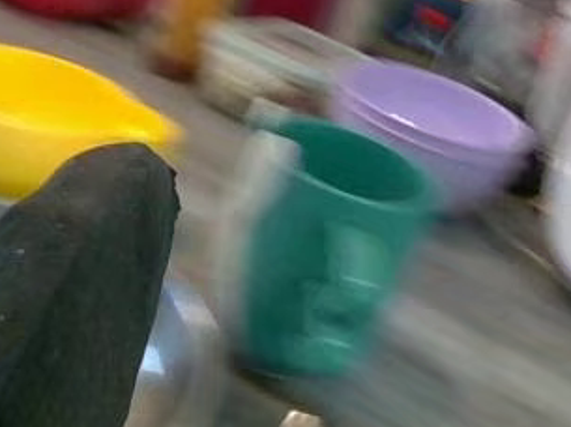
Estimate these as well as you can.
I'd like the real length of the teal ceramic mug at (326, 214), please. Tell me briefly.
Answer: Roughly 10.9 cm at its longest.
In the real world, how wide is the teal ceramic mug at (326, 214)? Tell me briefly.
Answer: Best guess: 7.3 cm.
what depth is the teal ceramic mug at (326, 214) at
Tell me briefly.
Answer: That's 26.9 cm.
